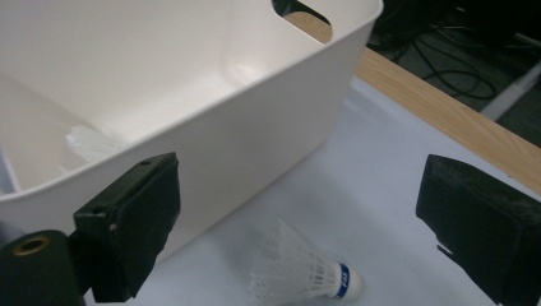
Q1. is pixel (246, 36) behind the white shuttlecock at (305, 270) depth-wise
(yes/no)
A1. Yes

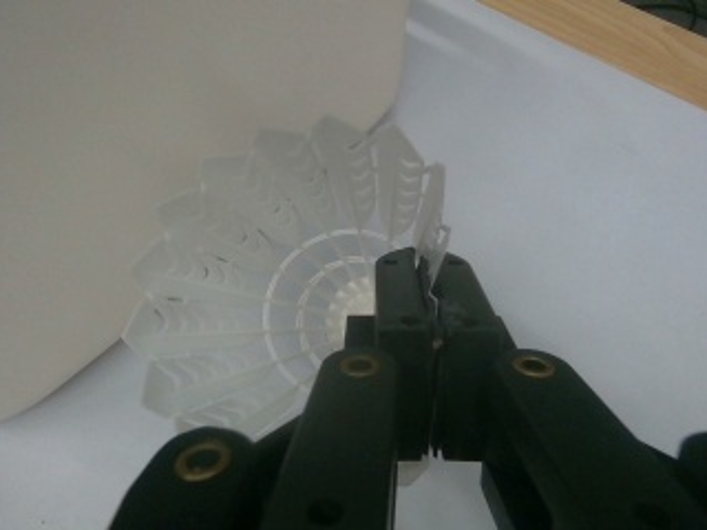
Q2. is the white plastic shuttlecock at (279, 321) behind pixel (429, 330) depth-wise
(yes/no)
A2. Yes

